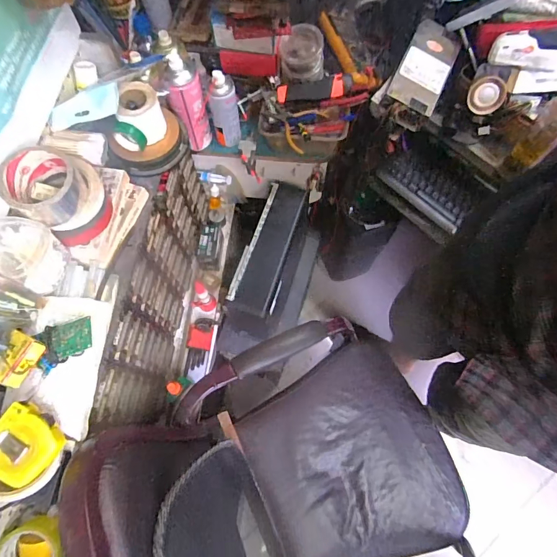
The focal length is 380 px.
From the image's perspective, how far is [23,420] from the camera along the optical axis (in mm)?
419

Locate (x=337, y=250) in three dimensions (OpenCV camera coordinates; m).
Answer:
(0.202, -0.094, 1.295)

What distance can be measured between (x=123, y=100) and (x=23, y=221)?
24.5 centimetres

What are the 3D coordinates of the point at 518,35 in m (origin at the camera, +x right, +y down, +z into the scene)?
(0.429, -0.435, 0.681)

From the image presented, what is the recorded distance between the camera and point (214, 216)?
0.939 m

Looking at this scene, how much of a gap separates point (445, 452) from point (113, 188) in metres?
0.877

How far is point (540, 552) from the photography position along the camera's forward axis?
4.205 feet

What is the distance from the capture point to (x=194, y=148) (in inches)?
31.31

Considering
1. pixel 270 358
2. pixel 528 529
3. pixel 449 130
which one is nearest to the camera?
pixel 270 358

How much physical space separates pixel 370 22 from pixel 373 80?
0.487ft

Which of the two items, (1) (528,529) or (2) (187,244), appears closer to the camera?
(2) (187,244)

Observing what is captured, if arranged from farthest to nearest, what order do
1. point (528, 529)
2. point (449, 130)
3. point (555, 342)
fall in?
point (528, 529), point (449, 130), point (555, 342)

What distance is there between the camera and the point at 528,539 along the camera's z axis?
4.246ft

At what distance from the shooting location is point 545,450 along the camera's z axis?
0.551 m

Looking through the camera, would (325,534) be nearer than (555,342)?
No

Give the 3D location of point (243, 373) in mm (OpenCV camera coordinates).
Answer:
(-67, 180, 725)

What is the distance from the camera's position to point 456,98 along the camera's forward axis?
0.805 metres

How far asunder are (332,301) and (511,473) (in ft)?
2.899

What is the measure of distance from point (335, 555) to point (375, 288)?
0.990 metres

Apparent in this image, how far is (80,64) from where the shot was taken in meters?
0.620

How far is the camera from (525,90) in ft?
2.415

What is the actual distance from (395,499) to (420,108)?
84.0 cm

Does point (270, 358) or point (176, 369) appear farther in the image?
point (176, 369)
